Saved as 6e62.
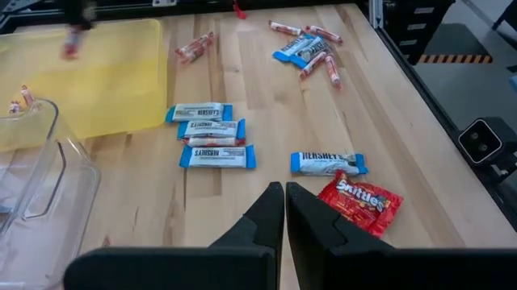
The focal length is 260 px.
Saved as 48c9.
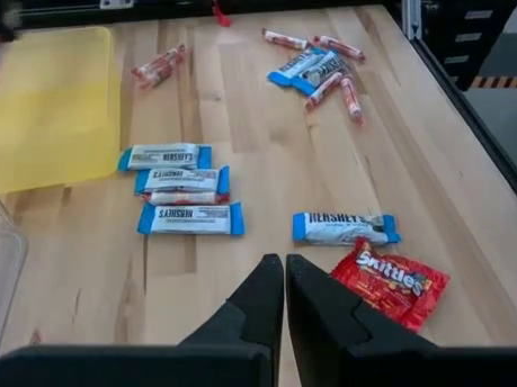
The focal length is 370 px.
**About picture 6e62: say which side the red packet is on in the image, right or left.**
Right

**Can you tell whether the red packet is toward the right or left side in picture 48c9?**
Right

